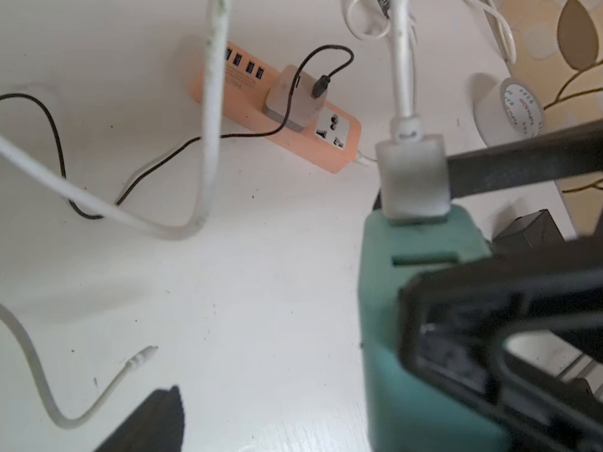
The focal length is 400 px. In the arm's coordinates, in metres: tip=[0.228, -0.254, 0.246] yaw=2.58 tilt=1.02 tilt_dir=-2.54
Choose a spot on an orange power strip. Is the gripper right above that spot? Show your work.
Orange power strip: at (325, 142)
Where the gripper would land: (334, 409)
Error right in the image ≈ 0.111 m, after correcting for the viewing angle (in raw pixels, the point is left of the landing spot)
Error up in the image ≈ 0.194 m
Image right, in the arm's axes = (cos(yaw), sin(yaw)) = (cos(2.58), sin(2.58)) = (-0.846, 0.533)
Image up, in the arm's axes = (-sin(yaw), cos(yaw)) = (-0.533, -0.846)
Move = error right * image right + error up * image up = 0.111 * (-0.846, 0.533) + 0.194 * (-0.533, -0.846) = (-0.197, -0.105) m
New position = tip + move = (0.228, -0.254) + (-0.197, -0.105) = (0.031, -0.359) m
Distance to move = sqrt((-0.197)^2 + (-0.105)^2) = 0.223 m
Lined up (within 0.02 m)? 0.223 >= 0.02, so no
